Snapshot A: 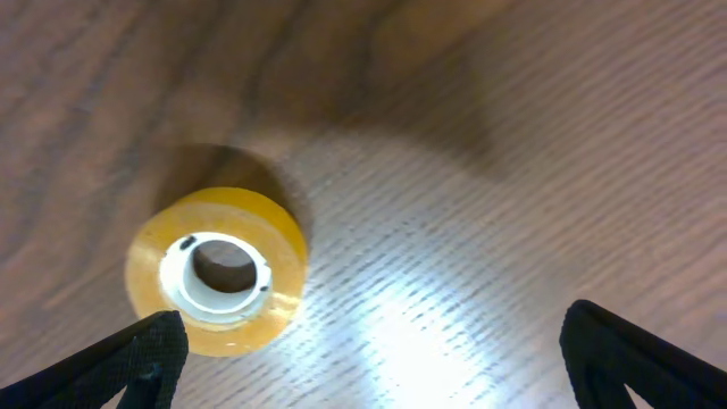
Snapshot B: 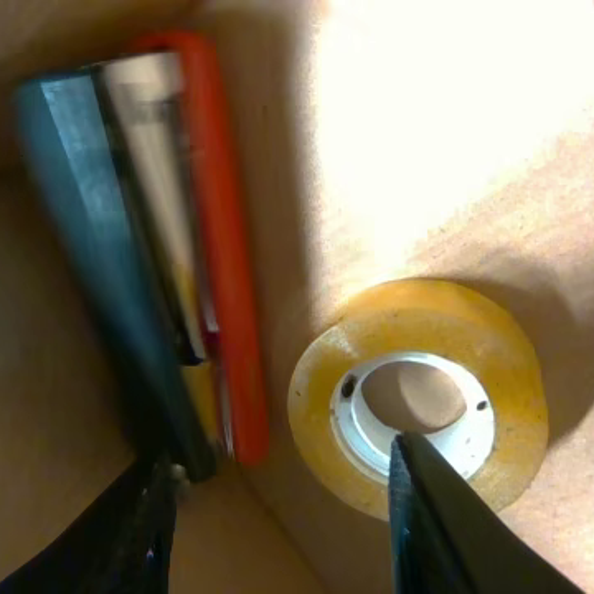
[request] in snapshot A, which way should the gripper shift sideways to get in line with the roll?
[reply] left
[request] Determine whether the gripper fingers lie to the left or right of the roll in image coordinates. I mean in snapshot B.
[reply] left
